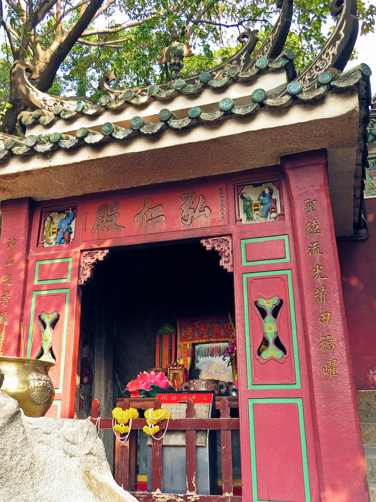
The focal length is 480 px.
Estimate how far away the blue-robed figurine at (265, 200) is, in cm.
542.6
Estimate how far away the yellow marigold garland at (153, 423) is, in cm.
500.0
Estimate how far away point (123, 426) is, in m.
5.152
